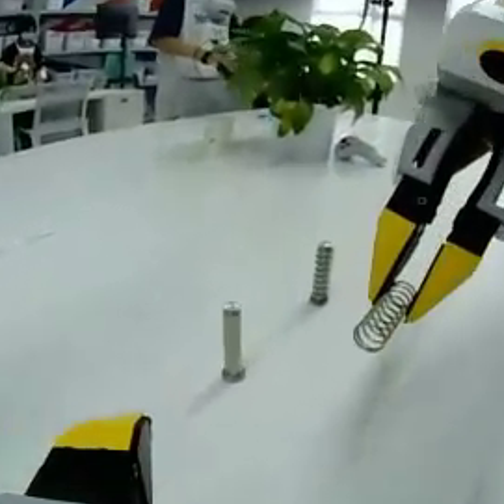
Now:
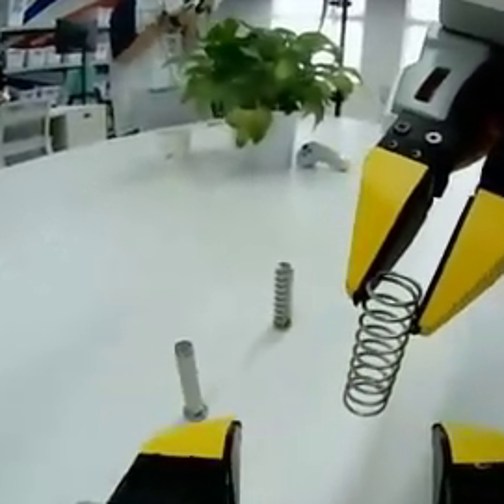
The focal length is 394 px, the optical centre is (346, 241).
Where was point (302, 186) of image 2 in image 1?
[339, 177]
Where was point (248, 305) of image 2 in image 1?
[286, 282]
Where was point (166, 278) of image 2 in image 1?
[208, 253]
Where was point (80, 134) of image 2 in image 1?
[117, 118]
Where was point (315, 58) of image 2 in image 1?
[358, 55]
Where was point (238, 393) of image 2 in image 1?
[272, 361]
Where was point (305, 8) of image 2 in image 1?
[347, 4]
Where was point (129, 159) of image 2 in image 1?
[168, 143]
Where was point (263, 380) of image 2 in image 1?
[298, 349]
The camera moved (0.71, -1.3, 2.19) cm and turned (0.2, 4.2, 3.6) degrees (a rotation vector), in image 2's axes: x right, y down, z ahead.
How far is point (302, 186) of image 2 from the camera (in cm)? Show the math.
Match in image 1: (339, 177)
Lens distortion: small
With the camera's turn undone = (339, 177) rotated by (-0.2, -4.2, -3.6) degrees = (306, 180)
Shift in y = 180 - 186 = -6 px, too small to triangulate
Estimated depth ~ 72.2 cm
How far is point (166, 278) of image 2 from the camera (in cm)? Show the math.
Match in image 1: (208, 253)
Lens distortion: too large to triangulate
Estimated depth ~ 37.8 cm
